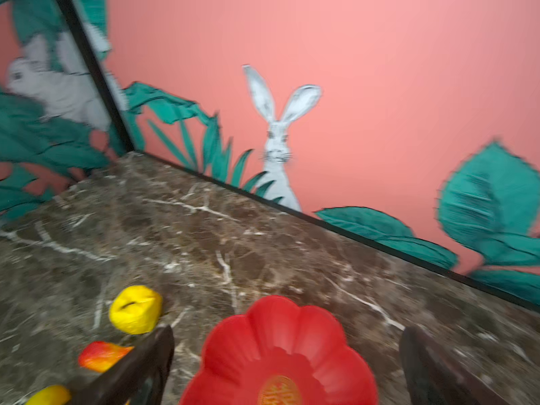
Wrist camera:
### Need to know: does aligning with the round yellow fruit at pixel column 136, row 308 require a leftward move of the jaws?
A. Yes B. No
A

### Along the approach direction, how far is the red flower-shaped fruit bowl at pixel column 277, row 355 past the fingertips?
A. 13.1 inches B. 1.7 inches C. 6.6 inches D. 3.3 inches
C

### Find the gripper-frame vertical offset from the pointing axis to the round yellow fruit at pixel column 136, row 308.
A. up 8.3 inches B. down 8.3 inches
B

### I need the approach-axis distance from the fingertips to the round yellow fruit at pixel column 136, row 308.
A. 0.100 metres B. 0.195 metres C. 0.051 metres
B

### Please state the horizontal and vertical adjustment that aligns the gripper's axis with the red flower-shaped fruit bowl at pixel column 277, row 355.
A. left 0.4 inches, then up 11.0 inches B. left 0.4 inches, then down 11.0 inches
B

